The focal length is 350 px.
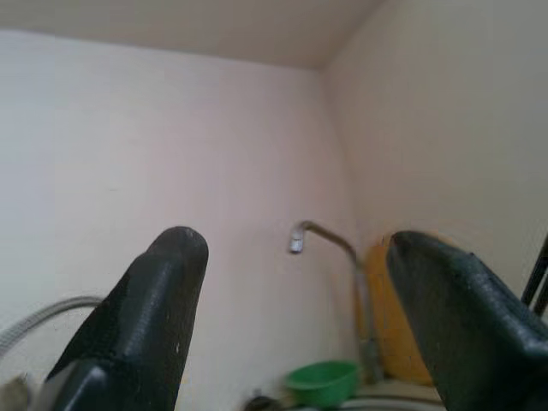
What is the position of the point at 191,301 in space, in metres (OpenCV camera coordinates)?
(-0.021, 0.024, 0.085)

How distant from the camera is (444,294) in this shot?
0.074 meters

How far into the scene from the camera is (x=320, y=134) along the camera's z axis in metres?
0.952

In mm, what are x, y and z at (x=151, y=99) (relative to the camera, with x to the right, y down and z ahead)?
(-291, -243, 805)

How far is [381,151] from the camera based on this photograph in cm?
83.3

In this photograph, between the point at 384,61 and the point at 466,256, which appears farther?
the point at 384,61

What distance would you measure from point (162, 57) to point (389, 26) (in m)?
0.542

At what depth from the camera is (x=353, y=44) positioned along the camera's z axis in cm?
89.4

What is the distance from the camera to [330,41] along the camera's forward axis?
90.8cm

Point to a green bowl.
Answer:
(324,380)

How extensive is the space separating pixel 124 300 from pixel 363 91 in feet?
2.935

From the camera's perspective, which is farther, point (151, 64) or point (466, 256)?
point (151, 64)

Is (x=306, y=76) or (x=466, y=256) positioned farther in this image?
(x=306, y=76)

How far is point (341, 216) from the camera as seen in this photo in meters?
0.904

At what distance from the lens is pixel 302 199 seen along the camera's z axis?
86.3cm

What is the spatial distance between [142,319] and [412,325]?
0.221 ft

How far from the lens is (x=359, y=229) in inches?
35.74
